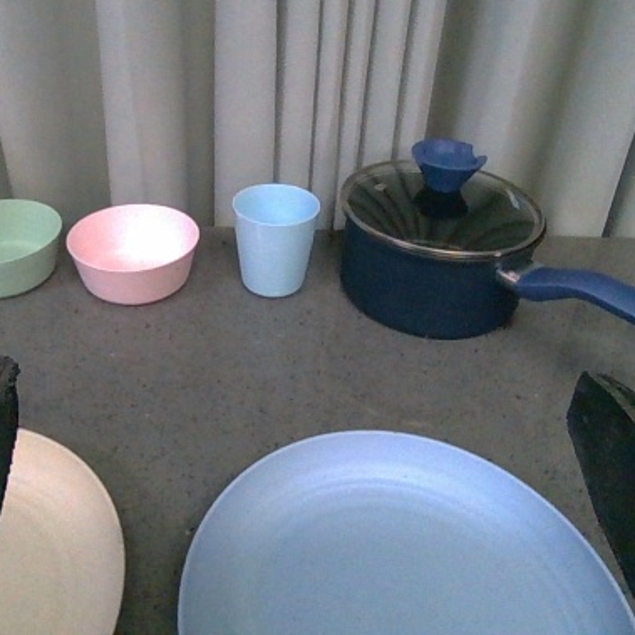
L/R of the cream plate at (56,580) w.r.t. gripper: left
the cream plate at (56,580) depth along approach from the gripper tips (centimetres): 13.6
